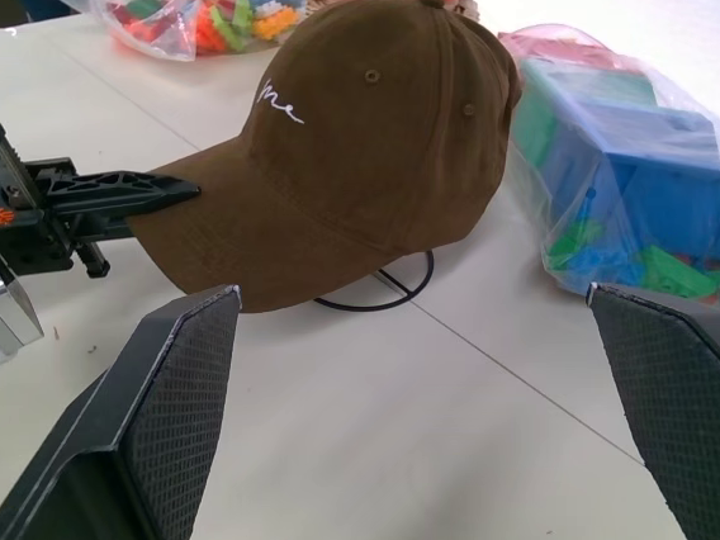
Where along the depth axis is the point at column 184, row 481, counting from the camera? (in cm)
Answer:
Somewhere near 7.2 centimetres.
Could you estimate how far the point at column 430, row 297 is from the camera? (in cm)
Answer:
Looks like 38.1 centimetres.
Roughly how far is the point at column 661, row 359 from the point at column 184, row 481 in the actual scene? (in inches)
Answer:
They're about 3.0 inches apart.
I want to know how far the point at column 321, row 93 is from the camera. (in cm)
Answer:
About 26.2 centimetres from the camera.
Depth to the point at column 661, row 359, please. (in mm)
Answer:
81 millimetres or so.
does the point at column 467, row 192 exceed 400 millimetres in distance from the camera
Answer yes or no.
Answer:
No
